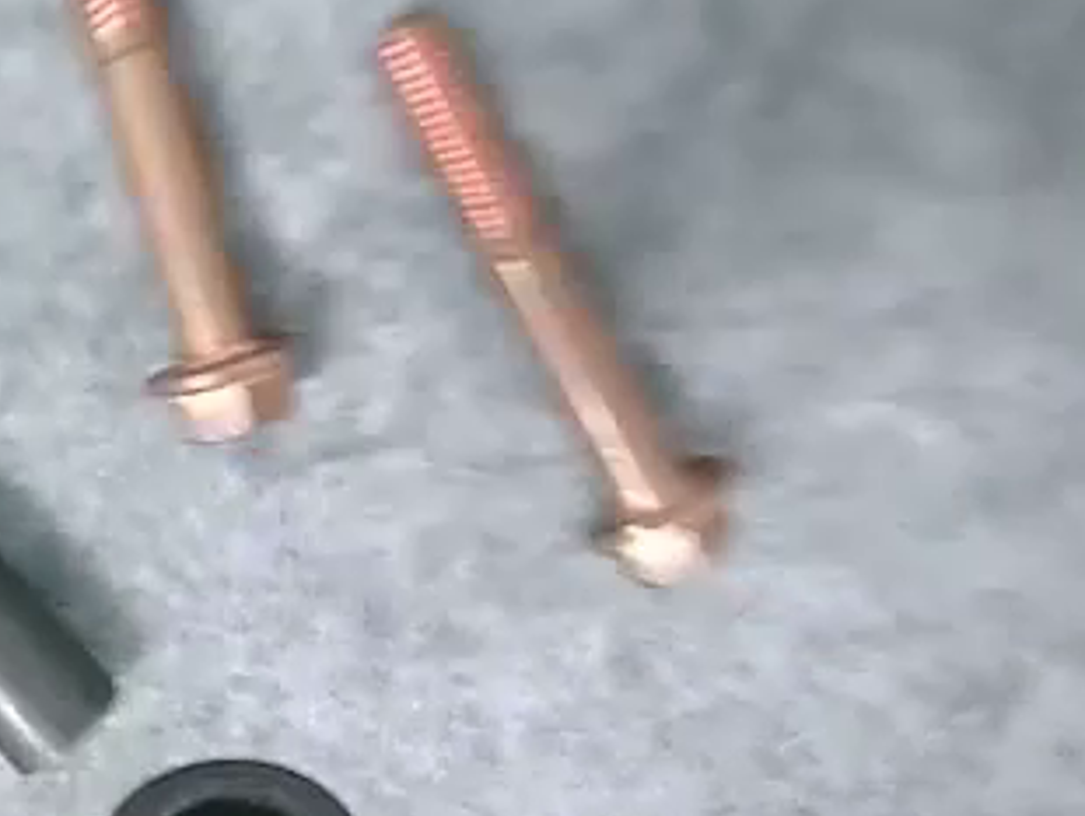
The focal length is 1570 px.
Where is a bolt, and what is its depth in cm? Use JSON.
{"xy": [666, 530], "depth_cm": 19.8}
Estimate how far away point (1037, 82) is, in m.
0.190
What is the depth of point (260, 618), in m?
0.220
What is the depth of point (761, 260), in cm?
19.9
